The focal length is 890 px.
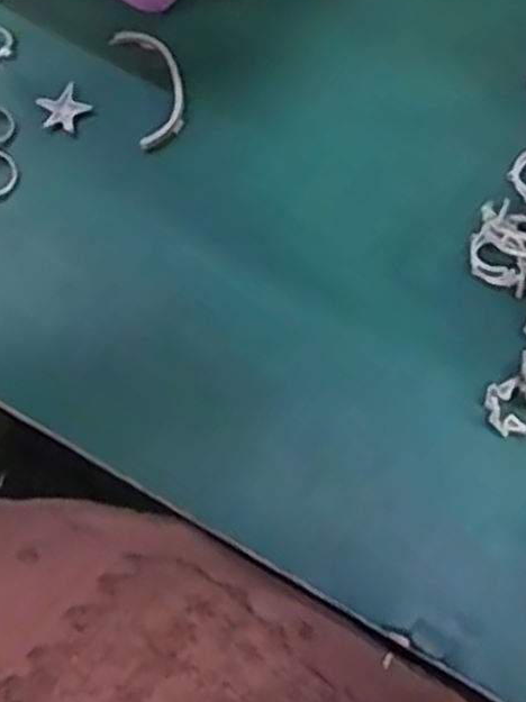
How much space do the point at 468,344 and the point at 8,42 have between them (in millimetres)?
272

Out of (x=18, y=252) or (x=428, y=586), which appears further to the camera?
(x=18, y=252)

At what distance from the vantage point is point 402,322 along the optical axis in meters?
0.406

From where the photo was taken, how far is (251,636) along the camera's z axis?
0.943 ft

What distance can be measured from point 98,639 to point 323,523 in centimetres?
15.2

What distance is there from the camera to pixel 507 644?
14.49 inches

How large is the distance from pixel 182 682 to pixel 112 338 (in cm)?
20.1

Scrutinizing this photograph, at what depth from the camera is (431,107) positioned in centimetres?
43.5

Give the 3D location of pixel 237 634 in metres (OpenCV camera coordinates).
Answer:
(-0.008, 0.087, 0.284)

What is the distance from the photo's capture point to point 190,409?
0.417 m

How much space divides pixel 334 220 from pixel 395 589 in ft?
0.554

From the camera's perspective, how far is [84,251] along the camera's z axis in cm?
42.7

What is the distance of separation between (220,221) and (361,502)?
14.8 centimetres

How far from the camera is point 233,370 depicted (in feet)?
1.375

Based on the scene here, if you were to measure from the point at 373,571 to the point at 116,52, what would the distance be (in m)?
0.275

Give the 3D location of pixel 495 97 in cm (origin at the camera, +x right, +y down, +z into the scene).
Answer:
(11.5, -12.6, 43.1)

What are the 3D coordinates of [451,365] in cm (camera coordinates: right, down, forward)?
(8.4, 0.6, 39.6)

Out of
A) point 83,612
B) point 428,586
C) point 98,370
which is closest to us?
point 83,612

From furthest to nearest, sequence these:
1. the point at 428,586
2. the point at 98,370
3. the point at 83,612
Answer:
the point at 98,370, the point at 428,586, the point at 83,612

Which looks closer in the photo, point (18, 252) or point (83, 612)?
point (83, 612)

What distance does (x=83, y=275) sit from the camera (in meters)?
0.427

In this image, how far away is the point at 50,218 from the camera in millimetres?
428
